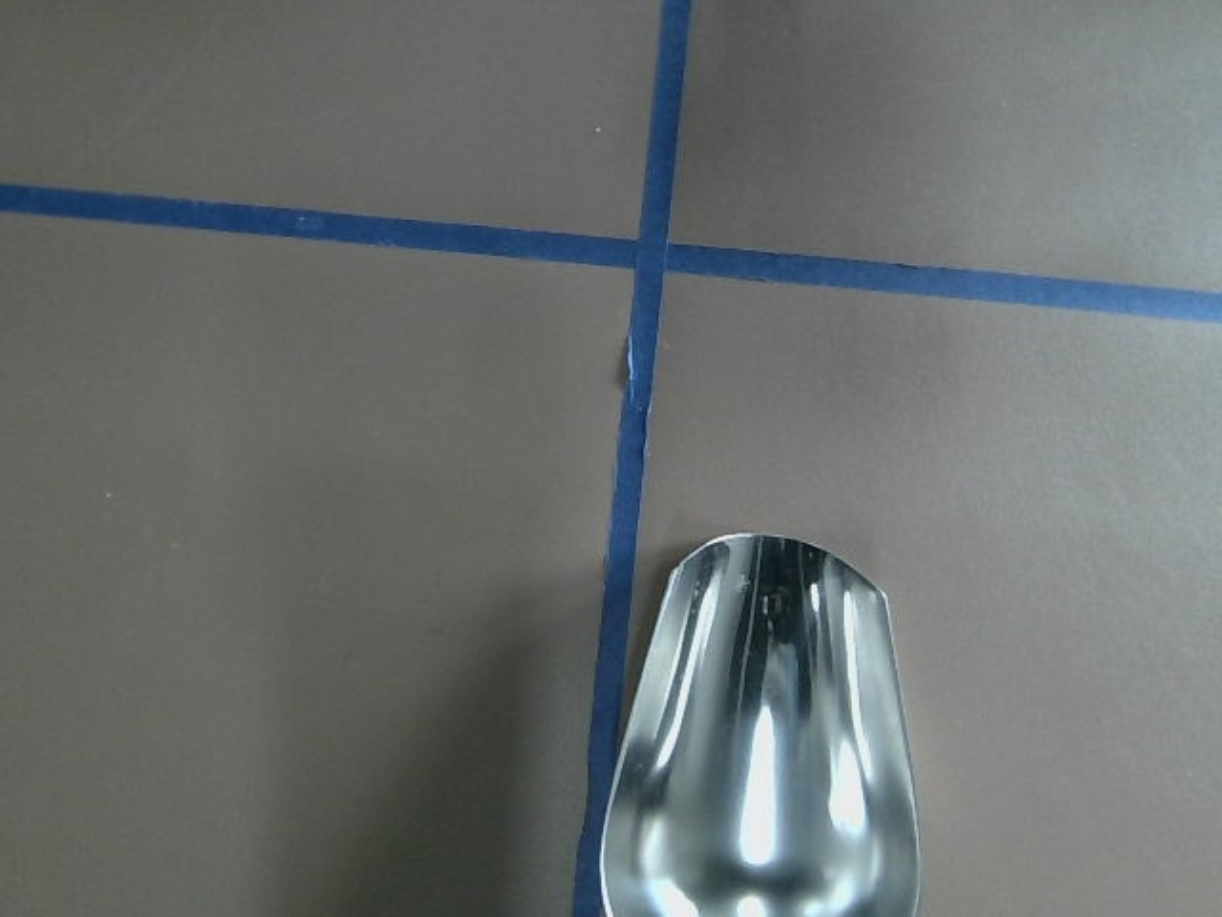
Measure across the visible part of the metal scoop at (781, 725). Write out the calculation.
True span ≈ 9.3 cm
Opposite edges: (627, 725), (904, 725)
Apparent span = 904 − 627 = 277 px
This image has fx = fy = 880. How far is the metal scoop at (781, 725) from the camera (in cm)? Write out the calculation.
Distance from the camera = focal length × true span ÷ apparent span = 880 × 9.3 ÷ 277 = 29.5 cm
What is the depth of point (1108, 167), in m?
0.302
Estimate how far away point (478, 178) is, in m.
0.308
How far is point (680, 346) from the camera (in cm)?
30.7
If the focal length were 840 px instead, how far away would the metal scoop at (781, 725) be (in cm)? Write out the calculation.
Distance from the camera = focal length × true span ÷ apparent span = 840 × 9.3 ÷ 277 = 28.2 cm
